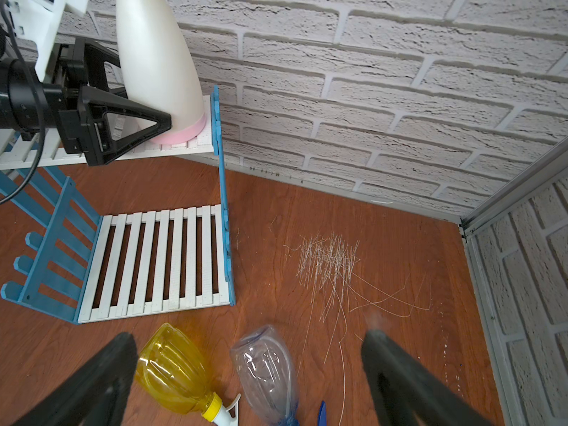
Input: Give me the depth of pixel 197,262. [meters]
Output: 0.488 meters
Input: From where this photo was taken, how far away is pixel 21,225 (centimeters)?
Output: 48.0 centimeters
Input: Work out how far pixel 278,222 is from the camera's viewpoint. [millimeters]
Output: 574 millimeters
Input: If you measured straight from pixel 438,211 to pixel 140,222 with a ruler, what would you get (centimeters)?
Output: 72.8 centimeters
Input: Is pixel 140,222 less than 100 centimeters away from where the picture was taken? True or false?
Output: True
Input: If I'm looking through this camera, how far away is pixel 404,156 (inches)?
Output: 22.2 inches
